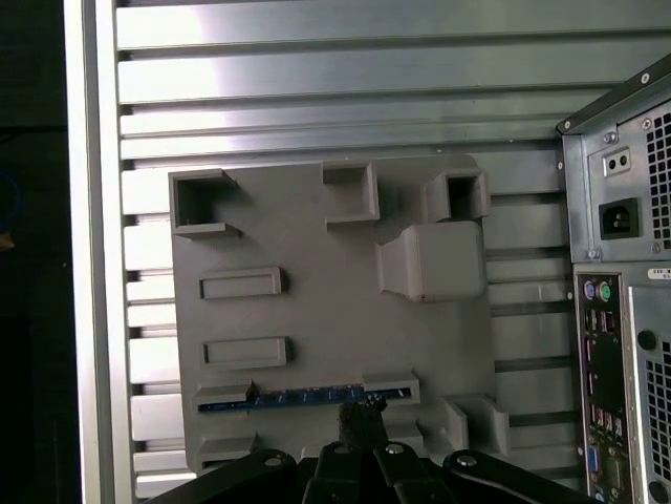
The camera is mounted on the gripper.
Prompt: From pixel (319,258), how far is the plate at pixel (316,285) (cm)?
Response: 1.8

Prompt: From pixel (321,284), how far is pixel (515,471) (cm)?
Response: 19.2

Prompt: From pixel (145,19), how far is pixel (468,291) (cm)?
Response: 29.9

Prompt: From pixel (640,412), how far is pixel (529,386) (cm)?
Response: 7.2

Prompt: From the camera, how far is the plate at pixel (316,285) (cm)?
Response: 28.5

